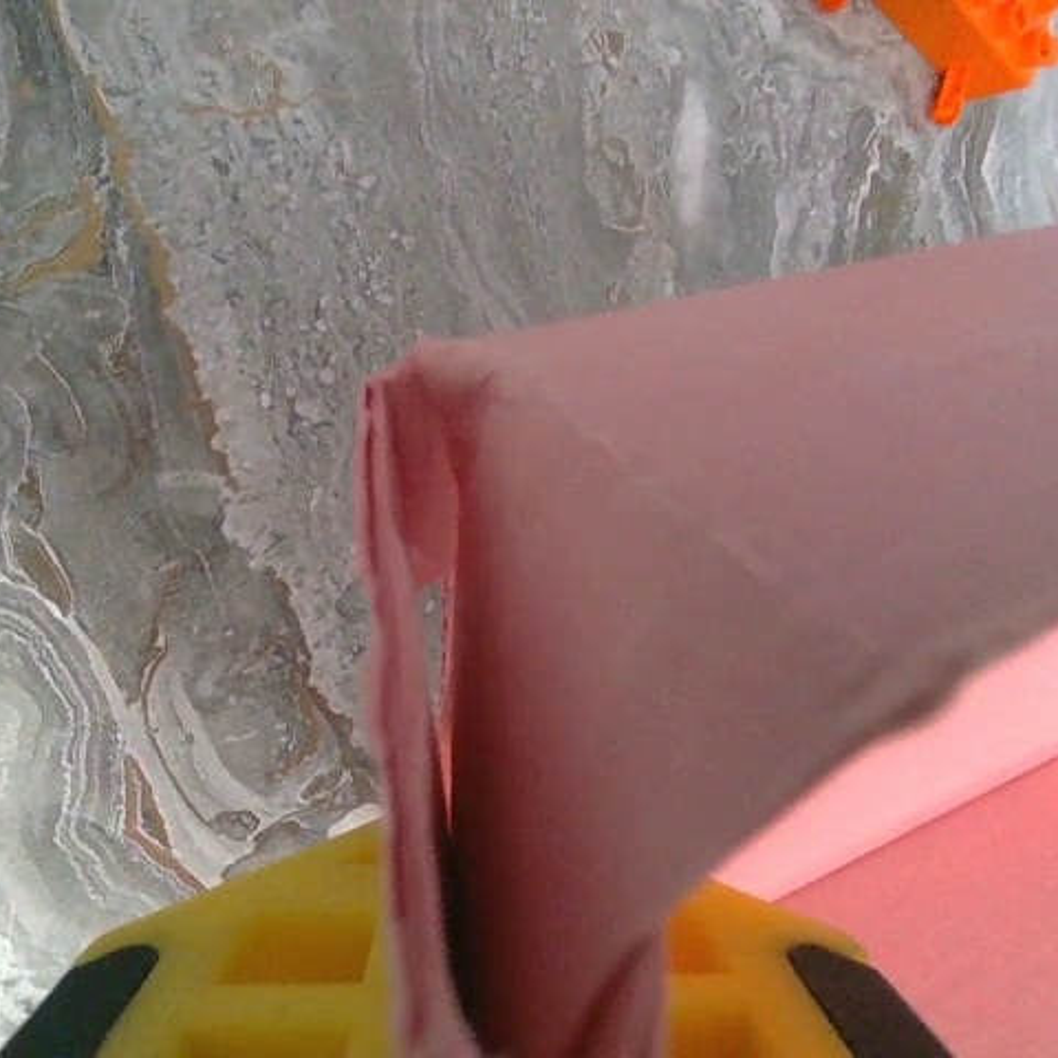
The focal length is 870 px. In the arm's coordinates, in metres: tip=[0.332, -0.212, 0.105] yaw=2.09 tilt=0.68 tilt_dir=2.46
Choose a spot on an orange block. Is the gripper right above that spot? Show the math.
Orange block: pixel (986, 45)
Where the gripper would land: (182, 637)
Offset right in the image ≈ 0.233 m
Offset up in the image ≈ 0.135 m
Image right, in the arm's axes = (cos(yaw), sin(yaw)) = (cos(2.09), sin(2.09)) = (-0.496, 0.868)
Image up, in the arm's axes = (-sin(yaw), cos(yaw)) = (-0.868, -0.496)
Move = offset right · image right + offset up · image up = 0.233 · (-0.496, 0.868) + 0.135 · (-0.868, -0.496) = (-0.233, 0.135) m
Target = tip + move = (0.332, -0.212) + (-0.233, 0.135) = (0.099, -0.077) m
Length of the move = √((-0.233)² + 0.135²) = 0.269 m
Lined up (within 0.02 m)? 0.269 ≥ 0.02, so no
